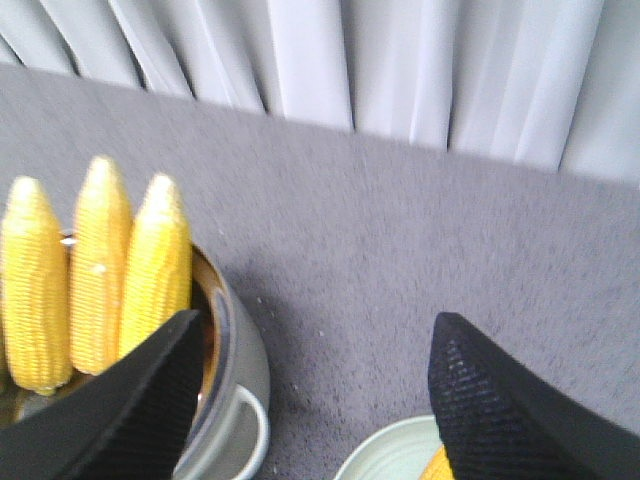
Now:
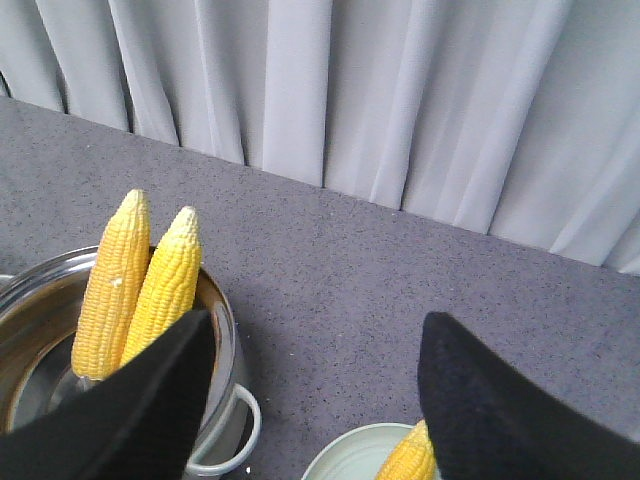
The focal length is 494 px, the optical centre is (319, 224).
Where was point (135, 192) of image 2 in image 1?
[106, 163]
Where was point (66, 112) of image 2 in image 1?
[77, 75]
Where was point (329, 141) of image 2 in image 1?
[355, 76]
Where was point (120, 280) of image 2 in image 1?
[103, 267]
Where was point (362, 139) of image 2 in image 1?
[394, 70]
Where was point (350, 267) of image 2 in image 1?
[388, 225]
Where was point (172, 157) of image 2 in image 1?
[186, 113]
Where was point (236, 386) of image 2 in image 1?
[238, 388]
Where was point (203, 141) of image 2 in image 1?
[217, 93]
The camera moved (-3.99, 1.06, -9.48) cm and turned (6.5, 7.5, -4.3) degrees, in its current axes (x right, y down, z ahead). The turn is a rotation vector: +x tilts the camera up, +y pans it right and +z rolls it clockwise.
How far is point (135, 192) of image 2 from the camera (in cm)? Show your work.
Same point in image 1: (106, 163)
Lens distortion: small
With the camera's turn undone = (106, 163) rotated by (-6.5, -7.5, 4.3) degrees = (30, 198)
Disparity in x = 30 - 135 = -105 px
Pixels from centre = 30 - 319 = -289 px
Depth = (focal length · move right - pixels from centre · move ahead) / disparity = (494 · (-3.99) - (-289) · (-9.48)) / (-105) = (-1971.06 - 2739.72) / (-105) = -4710.78 / (-105) = 44.9 cm
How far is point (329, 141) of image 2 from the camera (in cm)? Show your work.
Same point in image 1: (355, 76)
Lens distortion: small
With the camera's turn undone = (355, 76) rotated by (-6.5, -7.5, 4.3) degrees = (299, 136)
Disparity in x = 299 - 329 = -30 px
Pixels from centre = 299 - 319 = -20 px
Depth = (focal length · move right - pixels from centre · move ahead) / disparity = (494 · (-3.99) - (-20) · (-9.48)) / (-30) = (-1971.06 - 189.6) / (-30) = -2160.66 / (-30) = 72.0 cm
